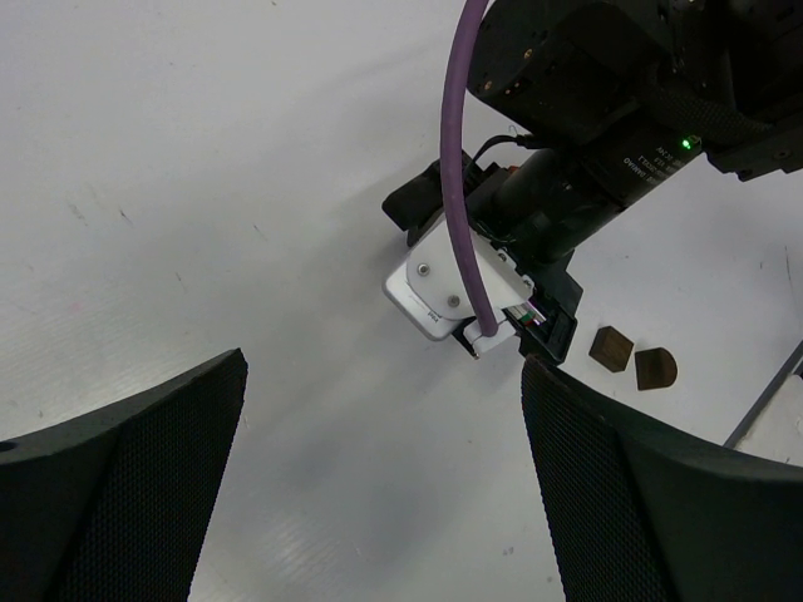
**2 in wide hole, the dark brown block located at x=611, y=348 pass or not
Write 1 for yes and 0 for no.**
1

